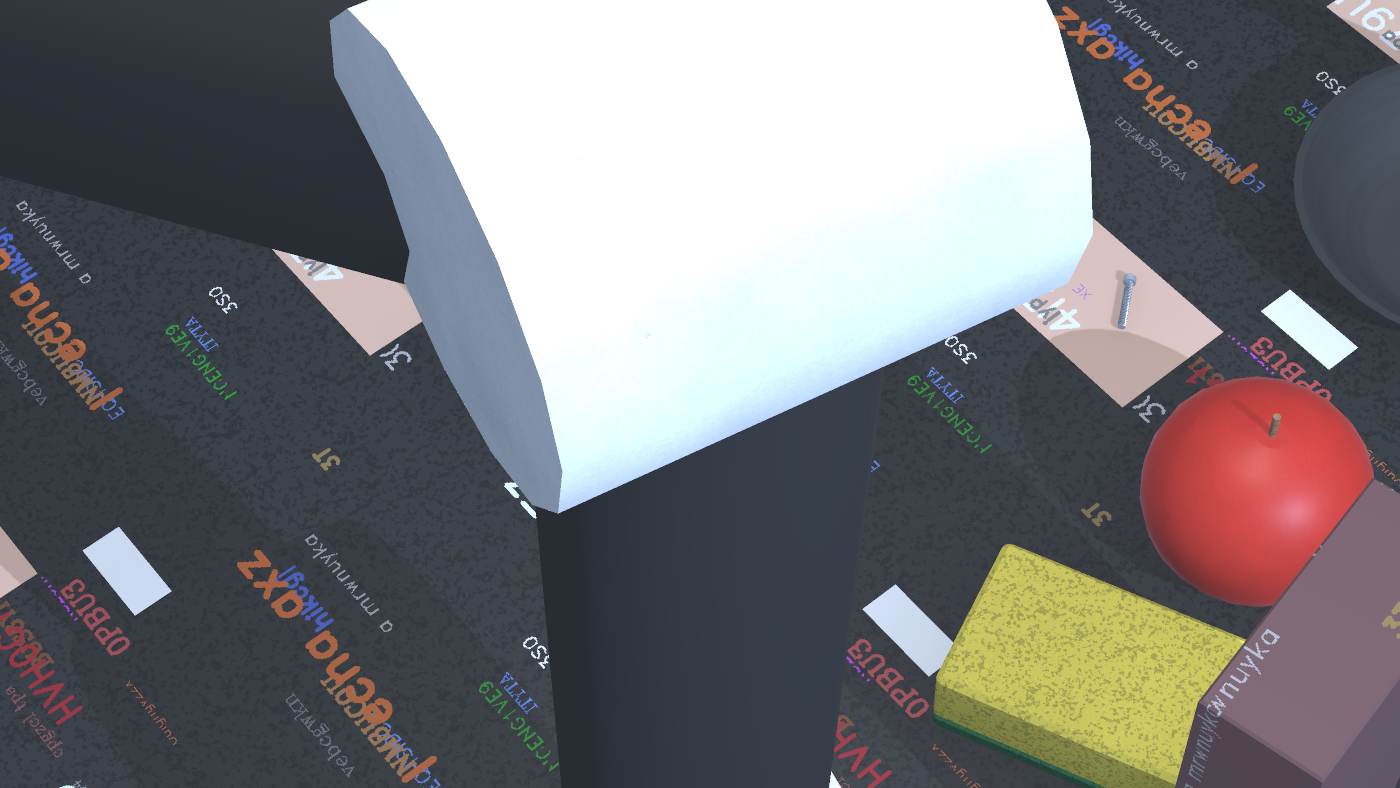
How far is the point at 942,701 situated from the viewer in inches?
34.97

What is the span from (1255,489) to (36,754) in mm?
404

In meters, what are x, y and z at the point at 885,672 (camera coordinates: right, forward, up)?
(0.061, 0.916, -0.092)

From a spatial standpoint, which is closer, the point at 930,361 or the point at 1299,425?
the point at 1299,425

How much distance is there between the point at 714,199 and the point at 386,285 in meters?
0.640

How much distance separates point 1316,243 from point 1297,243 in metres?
0.040

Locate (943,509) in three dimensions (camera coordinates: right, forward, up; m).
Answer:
(0.084, 0.950, -0.040)

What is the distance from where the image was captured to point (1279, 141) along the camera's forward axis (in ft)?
3.395

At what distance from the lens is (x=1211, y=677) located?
876 mm

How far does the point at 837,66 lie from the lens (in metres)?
0.384

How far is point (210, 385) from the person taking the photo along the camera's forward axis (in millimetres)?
986

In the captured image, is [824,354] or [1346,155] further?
[1346,155]

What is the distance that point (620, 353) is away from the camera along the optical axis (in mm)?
381

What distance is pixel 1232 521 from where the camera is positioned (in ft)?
2.875

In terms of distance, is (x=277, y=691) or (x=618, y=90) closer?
(x=618, y=90)

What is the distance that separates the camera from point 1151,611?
0.890 metres

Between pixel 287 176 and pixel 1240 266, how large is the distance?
618mm
